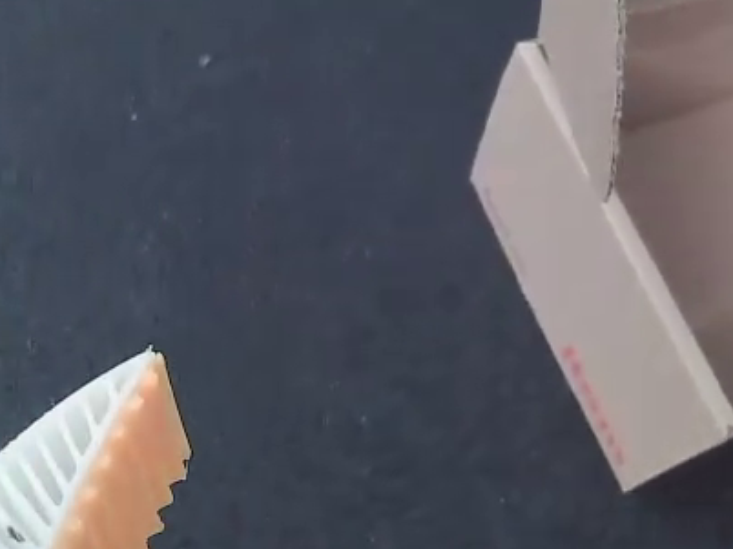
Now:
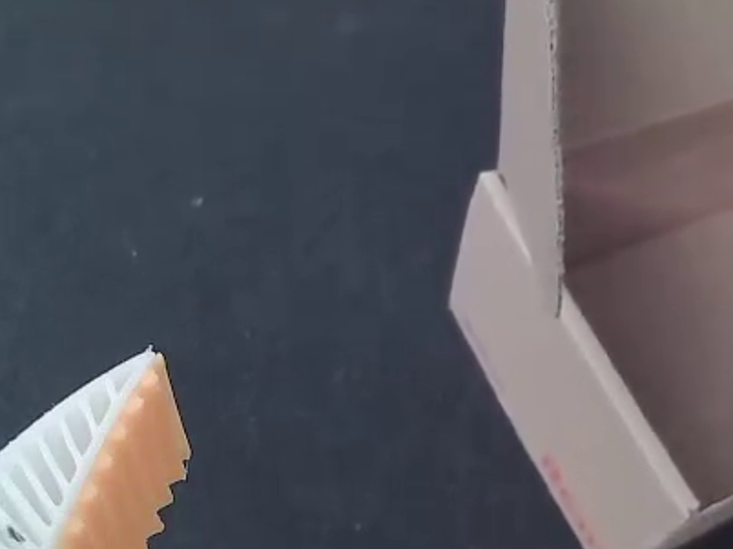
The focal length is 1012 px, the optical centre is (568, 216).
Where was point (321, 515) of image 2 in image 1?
[324, 404]
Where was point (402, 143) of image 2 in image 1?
out of view
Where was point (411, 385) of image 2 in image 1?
[425, 263]
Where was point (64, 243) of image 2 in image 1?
[58, 105]
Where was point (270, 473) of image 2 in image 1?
[271, 357]
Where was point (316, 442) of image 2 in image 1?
[321, 323]
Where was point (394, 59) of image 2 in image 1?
out of view
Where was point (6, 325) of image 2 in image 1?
out of view
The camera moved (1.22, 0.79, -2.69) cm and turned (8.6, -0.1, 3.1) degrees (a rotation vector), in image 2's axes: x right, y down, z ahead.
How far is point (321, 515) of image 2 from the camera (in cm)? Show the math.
Same point in image 1: (324, 404)
Lens distortion: too large to triangulate
Depth: about 33.3 cm
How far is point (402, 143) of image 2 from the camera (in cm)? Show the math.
Same point in image 1: out of view, so can't triangulate
Depth: about 43.3 cm
